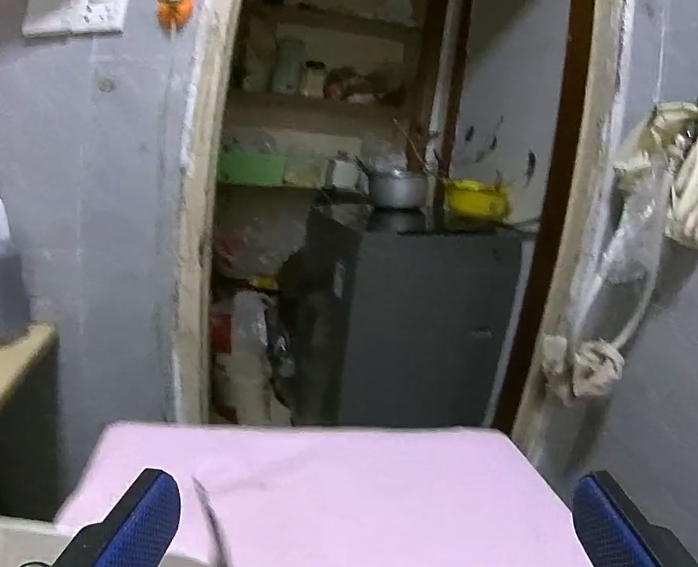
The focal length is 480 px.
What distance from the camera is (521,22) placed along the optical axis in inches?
53.44

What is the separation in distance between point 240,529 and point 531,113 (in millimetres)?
1370

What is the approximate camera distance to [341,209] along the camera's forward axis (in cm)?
152.6

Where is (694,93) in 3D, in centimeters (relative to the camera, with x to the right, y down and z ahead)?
(65.1, -39.2, 70.1)

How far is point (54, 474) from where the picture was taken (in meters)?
0.741

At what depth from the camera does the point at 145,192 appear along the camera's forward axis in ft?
2.215

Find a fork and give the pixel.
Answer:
(219, 563)

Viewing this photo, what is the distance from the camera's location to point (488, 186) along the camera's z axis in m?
1.370

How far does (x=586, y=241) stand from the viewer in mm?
865

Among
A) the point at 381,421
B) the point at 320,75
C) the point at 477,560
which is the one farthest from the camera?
the point at 320,75

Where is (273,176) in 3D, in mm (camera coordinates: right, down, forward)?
(-298, -424, 1847)

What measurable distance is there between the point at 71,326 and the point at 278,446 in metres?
0.452

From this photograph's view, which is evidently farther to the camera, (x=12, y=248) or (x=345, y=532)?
(x=12, y=248)

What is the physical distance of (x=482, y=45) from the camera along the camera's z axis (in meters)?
1.621

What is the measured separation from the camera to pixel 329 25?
6.199 feet

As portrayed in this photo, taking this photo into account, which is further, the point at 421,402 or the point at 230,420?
the point at 230,420

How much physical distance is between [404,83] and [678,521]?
1.917 meters

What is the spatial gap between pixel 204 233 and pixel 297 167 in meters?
1.305
